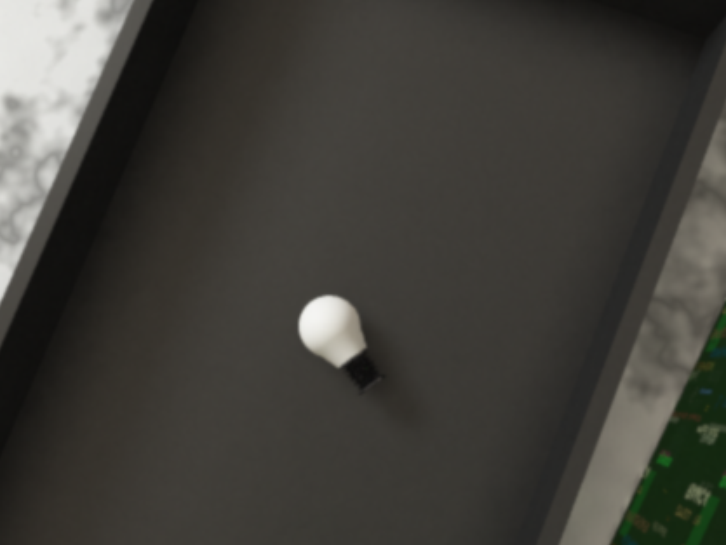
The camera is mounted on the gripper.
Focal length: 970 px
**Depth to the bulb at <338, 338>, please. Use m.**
It's 0.330m away.

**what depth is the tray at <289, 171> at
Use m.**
About 0.357m from the camera.

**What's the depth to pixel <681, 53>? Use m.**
0.353m.

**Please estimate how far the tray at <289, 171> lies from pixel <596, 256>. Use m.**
Just about 0.114m.

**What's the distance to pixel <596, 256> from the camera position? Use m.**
I'd say 0.348m.

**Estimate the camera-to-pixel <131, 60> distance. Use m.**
0.326m from the camera.

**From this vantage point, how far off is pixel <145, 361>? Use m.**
Around 0.352m.

